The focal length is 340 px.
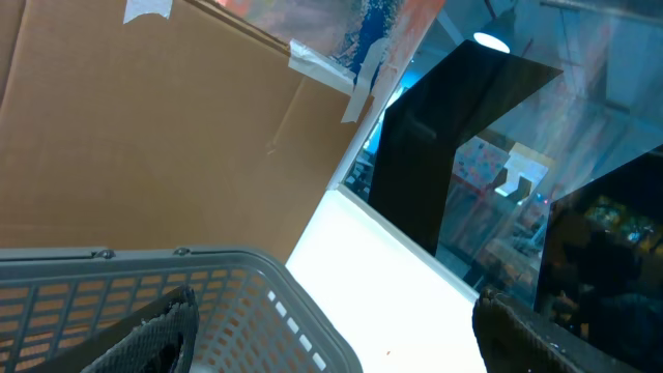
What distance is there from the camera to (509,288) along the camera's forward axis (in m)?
0.611

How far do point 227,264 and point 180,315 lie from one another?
48.9 centimetres

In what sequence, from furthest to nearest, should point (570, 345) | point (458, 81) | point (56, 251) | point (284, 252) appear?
point (284, 252), point (458, 81), point (56, 251), point (570, 345)

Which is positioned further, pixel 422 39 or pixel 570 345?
pixel 422 39

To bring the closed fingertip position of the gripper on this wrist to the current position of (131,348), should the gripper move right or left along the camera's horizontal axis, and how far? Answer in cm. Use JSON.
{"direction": "left", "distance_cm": 4.1}

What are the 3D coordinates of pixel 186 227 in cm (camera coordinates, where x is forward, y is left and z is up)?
(63.0, 27.6, -7.5)

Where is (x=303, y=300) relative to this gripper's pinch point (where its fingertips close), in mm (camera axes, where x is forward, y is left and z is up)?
(432, 48, -145)

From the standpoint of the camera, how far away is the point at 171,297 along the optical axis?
0.283 feet

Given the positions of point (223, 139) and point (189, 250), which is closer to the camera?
point (189, 250)

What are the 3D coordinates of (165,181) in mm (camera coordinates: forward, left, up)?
(552, 278, 9)

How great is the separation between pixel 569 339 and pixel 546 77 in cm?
69.8

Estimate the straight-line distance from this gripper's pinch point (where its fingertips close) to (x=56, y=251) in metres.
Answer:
0.420

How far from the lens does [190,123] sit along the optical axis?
1.733 ft

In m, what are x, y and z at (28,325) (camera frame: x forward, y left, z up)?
(0.382, 0.350, -0.159)

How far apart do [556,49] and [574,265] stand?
0.391 meters

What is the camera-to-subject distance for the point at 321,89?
66.6 centimetres

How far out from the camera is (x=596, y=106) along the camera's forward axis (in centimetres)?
56.8

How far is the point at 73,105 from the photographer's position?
0.417 meters

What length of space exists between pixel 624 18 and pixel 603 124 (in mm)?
183

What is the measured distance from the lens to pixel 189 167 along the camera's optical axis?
56.6cm

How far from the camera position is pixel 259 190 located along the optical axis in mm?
700

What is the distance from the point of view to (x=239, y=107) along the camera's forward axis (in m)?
0.570

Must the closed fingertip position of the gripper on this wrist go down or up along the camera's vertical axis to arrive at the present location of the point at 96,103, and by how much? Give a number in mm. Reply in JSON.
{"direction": "up", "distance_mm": 143}

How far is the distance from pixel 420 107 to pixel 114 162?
2.003ft

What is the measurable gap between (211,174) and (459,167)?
0.489 m

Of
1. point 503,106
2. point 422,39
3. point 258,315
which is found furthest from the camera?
point 422,39
